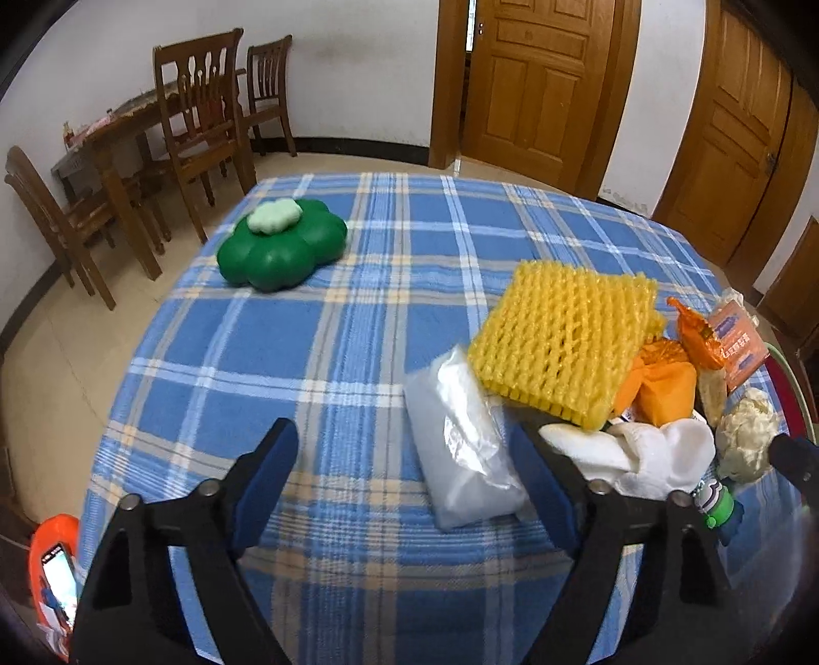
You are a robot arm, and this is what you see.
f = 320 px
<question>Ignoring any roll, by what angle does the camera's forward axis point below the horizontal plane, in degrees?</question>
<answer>About 51 degrees</answer>
